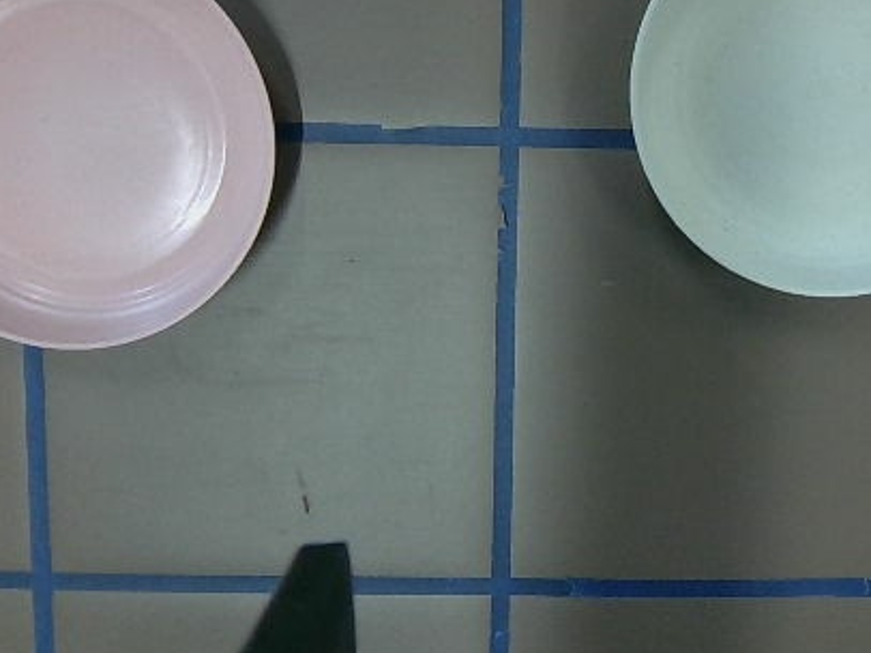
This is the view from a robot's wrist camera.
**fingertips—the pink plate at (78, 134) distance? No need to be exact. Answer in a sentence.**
The Euclidean distance from the gripper fingertips to the pink plate at (78, 134) is 43 cm.

